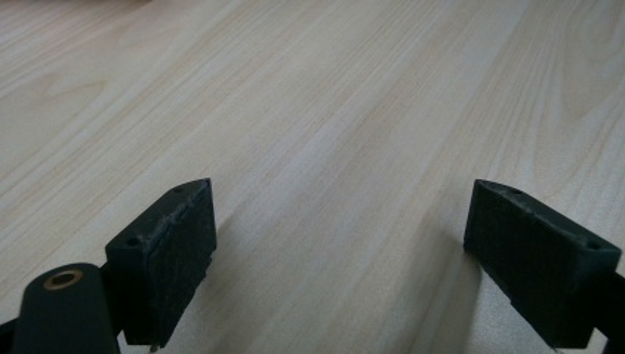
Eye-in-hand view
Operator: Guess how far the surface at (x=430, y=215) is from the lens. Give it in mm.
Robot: 108 mm
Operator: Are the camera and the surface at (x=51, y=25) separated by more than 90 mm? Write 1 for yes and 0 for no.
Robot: 1
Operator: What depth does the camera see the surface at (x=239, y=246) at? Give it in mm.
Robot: 102 mm
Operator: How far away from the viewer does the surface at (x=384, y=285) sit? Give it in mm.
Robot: 97 mm
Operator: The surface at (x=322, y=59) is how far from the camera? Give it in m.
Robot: 0.142 m
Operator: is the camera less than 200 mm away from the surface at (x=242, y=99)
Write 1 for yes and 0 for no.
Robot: 1
